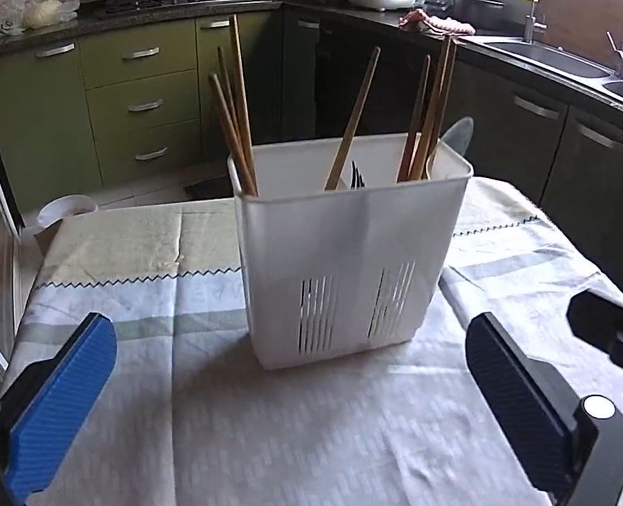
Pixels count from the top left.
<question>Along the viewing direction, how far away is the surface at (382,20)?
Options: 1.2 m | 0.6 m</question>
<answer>1.2 m</answer>
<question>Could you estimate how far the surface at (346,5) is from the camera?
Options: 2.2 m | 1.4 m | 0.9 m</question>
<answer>1.4 m</answer>
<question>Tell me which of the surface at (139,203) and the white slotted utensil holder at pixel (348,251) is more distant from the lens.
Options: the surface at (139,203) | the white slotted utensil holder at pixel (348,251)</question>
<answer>the surface at (139,203)</answer>
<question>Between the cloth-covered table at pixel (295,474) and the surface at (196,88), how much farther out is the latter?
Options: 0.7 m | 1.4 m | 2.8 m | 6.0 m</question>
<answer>1.4 m</answer>
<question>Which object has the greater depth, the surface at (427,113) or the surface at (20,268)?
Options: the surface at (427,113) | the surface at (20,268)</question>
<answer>the surface at (20,268)</answer>
